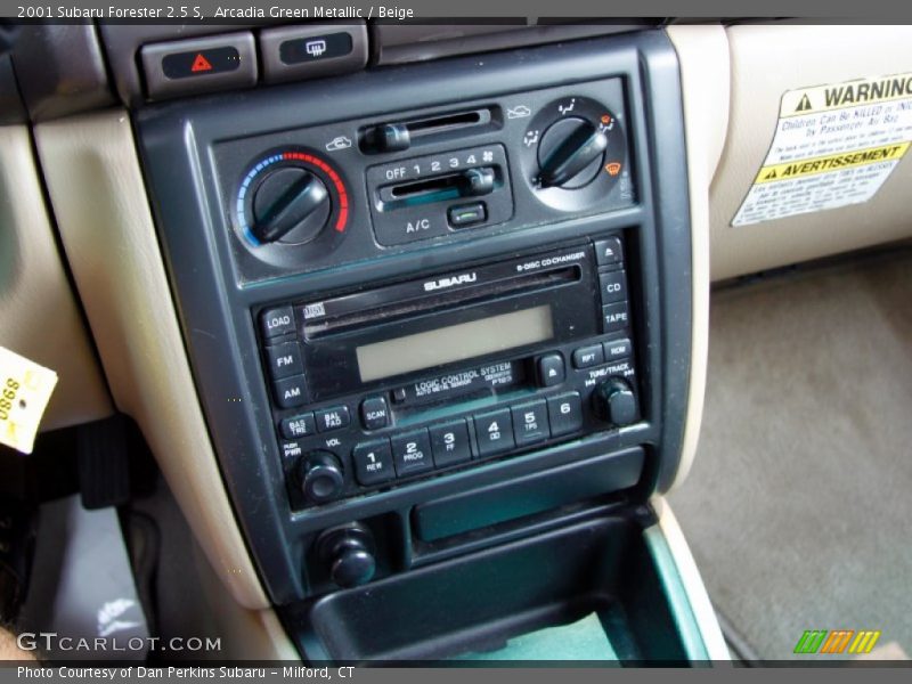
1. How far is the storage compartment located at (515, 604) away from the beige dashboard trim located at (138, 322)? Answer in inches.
It's about 11 in.
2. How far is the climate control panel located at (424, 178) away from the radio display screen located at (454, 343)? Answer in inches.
It's about 3 in.
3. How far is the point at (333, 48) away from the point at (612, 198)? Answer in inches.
It's about 6 in.
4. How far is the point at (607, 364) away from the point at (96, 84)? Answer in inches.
It's about 11 in.
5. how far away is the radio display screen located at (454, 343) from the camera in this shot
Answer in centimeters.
Roughly 70 cm from the viewpoint.
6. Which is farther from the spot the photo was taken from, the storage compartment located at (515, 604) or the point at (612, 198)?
The storage compartment located at (515, 604).
